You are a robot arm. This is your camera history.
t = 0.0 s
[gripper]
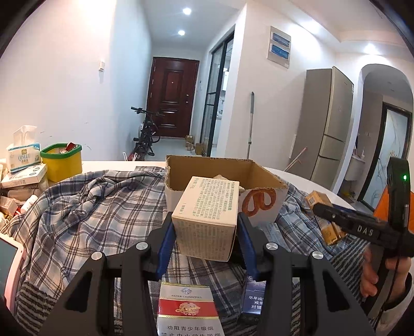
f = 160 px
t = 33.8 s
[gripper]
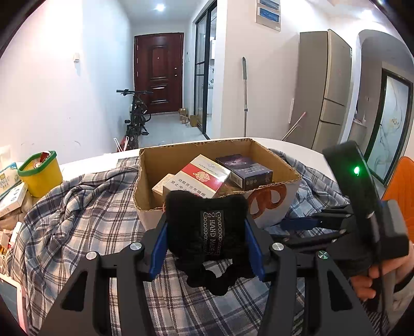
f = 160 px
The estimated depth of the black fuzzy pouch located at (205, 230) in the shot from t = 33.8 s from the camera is 0.10m.
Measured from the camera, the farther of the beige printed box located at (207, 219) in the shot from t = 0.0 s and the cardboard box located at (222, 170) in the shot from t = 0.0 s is the cardboard box.
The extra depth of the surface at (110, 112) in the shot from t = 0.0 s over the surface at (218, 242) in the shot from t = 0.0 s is 1.23m.
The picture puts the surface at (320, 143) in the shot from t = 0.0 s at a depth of 1.39m.
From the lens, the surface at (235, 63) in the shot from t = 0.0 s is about 1.39m away.
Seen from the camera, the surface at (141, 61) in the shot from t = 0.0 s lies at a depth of 2.13m.
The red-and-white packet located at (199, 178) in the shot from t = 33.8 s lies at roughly 0.20m from the camera.
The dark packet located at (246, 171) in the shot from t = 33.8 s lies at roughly 0.22m from the camera.
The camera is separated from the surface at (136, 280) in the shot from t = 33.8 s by 0.05m.
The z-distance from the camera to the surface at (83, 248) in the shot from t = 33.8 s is 0.17m.
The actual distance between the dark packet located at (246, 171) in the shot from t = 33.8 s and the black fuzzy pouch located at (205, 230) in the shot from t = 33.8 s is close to 0.14m.
